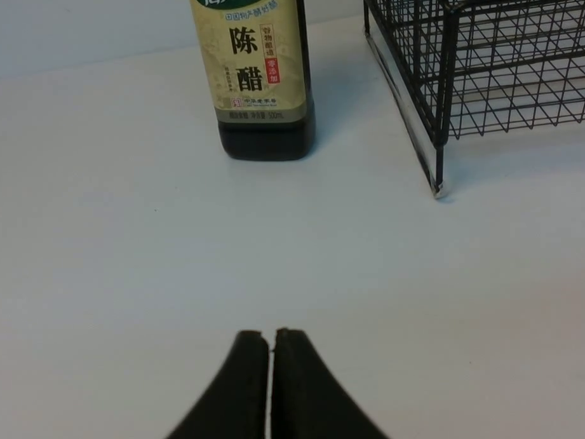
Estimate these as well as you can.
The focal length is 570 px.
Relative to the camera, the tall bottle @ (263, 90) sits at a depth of 34.2 cm.
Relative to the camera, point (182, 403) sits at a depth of 25.8 cm.
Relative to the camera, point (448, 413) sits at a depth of 24.2 cm.
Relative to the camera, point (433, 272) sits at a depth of 29.9 cm.
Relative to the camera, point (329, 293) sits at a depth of 29.5 cm.
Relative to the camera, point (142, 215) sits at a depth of 35.8 cm.
